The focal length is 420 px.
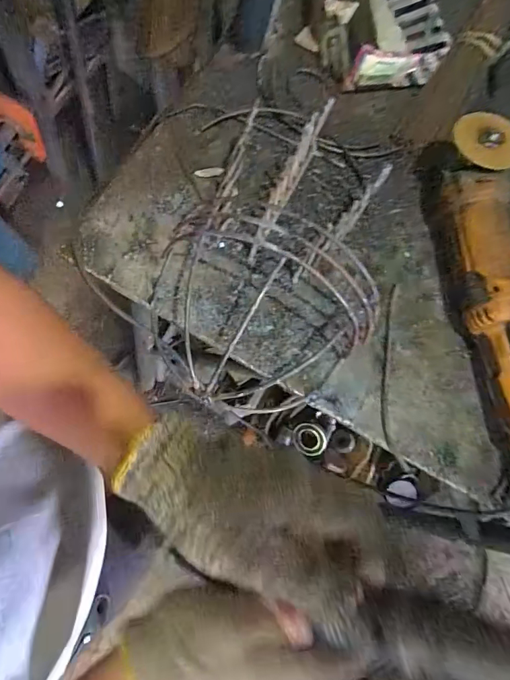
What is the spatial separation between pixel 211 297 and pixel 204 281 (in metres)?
0.022

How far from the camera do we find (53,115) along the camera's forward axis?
1224mm

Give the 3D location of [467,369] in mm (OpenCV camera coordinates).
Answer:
(233, 33, 540)

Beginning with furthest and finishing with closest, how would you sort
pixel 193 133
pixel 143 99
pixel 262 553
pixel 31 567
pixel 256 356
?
pixel 143 99, pixel 193 133, pixel 256 356, pixel 31 567, pixel 262 553

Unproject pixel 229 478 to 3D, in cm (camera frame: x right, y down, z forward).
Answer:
(-1.8, 7.6, 23.5)

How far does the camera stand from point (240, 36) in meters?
0.602

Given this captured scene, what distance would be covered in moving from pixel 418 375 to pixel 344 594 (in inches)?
13.07

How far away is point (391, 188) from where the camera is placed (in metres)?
0.595

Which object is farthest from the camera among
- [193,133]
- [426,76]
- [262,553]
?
[426,76]

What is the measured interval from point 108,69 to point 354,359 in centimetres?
125.8

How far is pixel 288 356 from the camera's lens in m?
0.492

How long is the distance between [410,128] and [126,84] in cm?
101.3

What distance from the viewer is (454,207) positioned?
53.7cm

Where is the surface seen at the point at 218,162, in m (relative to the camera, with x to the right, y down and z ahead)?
(-0.056, -0.236, 0.546)

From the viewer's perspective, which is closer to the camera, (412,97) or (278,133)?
(278,133)

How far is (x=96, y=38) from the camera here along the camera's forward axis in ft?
3.714

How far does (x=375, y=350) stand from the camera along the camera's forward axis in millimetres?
523

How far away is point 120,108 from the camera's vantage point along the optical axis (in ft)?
4.227

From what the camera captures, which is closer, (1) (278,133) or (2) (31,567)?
(2) (31,567)

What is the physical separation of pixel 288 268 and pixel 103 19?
3.605 ft

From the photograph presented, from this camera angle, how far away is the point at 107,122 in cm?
130.8

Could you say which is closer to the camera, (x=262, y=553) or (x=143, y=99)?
(x=262, y=553)

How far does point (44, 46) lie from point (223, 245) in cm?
109.1
